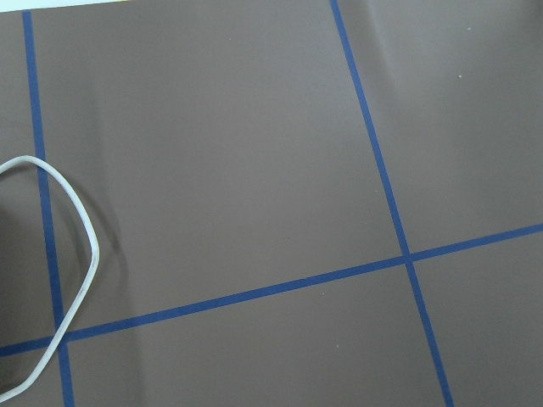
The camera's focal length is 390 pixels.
[request] Along the viewing direction, how far away is point (516, 253)? Answer in m. Format: JSON
[reply] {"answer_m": 0.511}
[request] Let me know whether point (458, 41) is farther from the camera than 0.8 m. Format: JSON
[reply] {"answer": false}
[request] What's the distance from my viewpoint to point (233, 334)? Answer in m. Format: JSON
[reply] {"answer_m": 0.440}
[request] Give an estimate of the distance between point (141, 43) and point (233, 334). Answer in m. Format: JSON
[reply] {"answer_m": 0.375}
[request] How much distance separates the camera from point (141, 43)? Answer in m. Format: JSON
[reply] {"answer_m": 0.498}
